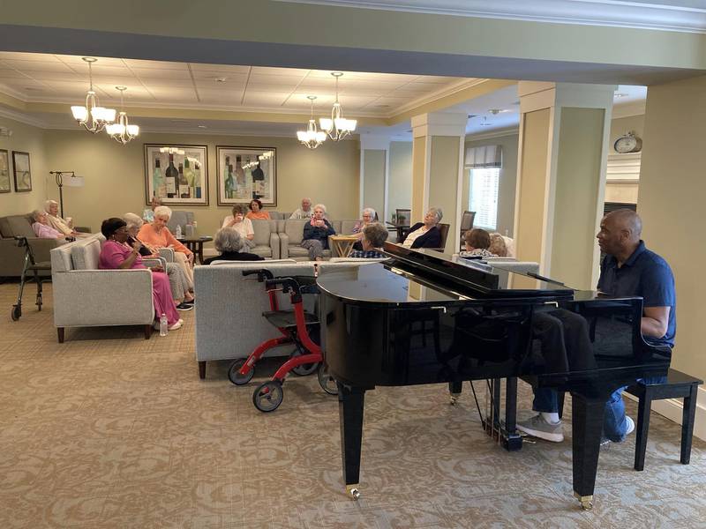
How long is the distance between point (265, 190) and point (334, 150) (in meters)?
1.72

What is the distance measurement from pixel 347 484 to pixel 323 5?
2.42 meters

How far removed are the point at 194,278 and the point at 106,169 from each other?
25.8 feet

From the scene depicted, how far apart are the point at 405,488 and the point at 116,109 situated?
26.4 ft

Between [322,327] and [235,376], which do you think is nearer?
[322,327]

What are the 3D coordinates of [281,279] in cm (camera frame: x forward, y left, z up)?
(353, 46, -9)

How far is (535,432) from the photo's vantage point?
3188mm

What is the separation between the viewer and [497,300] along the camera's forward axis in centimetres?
231

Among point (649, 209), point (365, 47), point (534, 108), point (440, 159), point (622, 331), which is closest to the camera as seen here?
point (622, 331)

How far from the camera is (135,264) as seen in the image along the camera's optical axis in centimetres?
530

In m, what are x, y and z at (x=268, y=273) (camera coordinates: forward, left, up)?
(3.67, 0.56, -0.06)

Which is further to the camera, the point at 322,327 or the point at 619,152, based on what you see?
the point at 619,152

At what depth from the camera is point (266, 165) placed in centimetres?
1131

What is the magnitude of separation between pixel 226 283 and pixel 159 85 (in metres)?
4.06

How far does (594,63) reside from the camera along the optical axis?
325 centimetres

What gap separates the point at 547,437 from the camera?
10.4 ft

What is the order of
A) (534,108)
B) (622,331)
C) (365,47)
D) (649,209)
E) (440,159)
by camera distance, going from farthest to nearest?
(440,159) > (534,108) > (649,209) > (365,47) > (622,331)

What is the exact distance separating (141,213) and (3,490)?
29.3 feet

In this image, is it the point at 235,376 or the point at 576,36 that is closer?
the point at 576,36

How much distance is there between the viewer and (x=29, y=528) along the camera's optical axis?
2336 mm

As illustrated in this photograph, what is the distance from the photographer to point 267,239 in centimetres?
877

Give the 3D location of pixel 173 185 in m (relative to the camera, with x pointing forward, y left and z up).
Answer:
(10.89, 3.55, 1.56)

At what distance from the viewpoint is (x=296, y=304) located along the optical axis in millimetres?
3584
